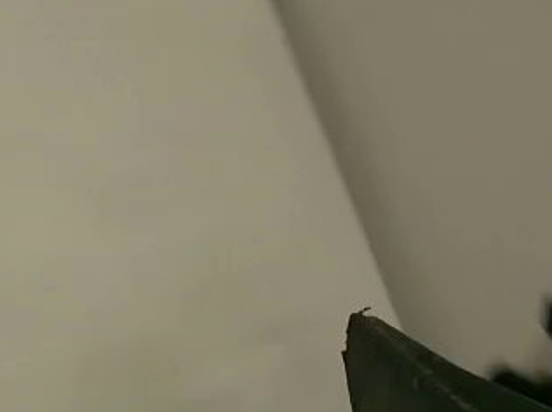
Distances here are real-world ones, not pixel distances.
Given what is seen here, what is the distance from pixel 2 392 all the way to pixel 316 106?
69.6 cm

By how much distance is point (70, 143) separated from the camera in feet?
1.84

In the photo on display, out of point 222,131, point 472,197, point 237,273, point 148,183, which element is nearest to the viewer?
point 148,183

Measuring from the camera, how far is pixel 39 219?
1.651 ft

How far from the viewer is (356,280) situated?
0.87 meters

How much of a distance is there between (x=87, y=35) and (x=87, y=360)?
313 mm

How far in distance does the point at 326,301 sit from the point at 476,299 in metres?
0.23

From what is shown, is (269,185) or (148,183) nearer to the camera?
(148,183)

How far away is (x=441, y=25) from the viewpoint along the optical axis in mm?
919

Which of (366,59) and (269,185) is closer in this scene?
(269,185)

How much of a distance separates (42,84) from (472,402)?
53.4cm

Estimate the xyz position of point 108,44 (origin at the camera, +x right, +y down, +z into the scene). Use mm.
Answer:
(-162, -156, 656)

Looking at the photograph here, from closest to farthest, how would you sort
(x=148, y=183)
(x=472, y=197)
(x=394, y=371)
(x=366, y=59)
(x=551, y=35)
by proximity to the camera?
(x=394, y=371), (x=148, y=183), (x=551, y=35), (x=472, y=197), (x=366, y=59)

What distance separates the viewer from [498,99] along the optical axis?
885 millimetres

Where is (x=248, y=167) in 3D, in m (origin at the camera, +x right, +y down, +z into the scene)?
(-0.032, -0.042, 0.767)

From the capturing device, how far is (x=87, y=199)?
0.55 m

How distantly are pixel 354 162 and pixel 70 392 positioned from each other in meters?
0.62

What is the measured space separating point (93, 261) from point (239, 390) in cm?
18.6

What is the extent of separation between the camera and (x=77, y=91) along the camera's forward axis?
1.946 ft

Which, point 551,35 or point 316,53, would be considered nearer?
point 551,35

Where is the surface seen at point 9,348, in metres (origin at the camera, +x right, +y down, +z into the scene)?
(-0.180, 0.096, 0.440)

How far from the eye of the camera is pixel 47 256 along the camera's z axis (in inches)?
19.53

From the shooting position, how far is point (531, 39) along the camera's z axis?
86.1 cm
